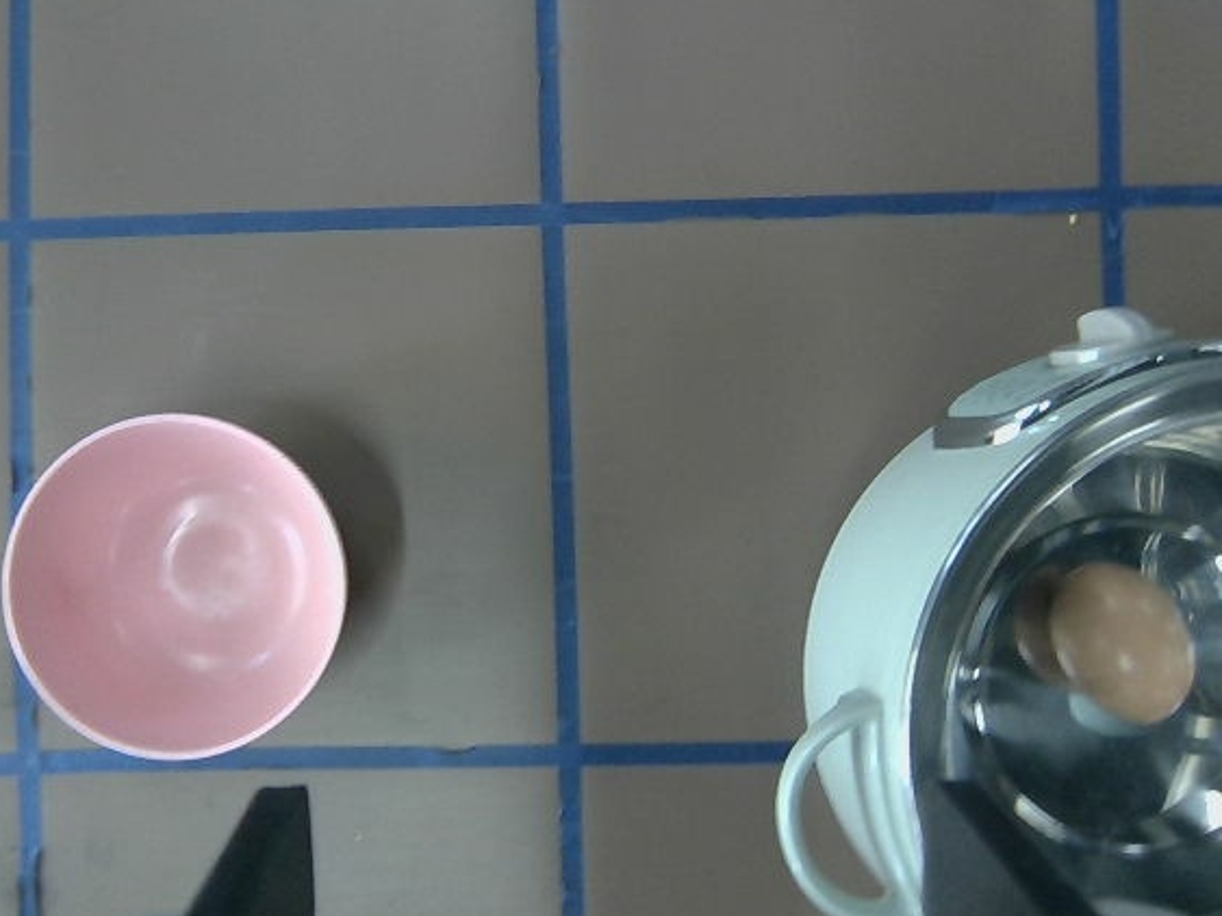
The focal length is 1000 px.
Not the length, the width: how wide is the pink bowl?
13.4 centimetres.
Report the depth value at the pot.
38.2 centimetres.
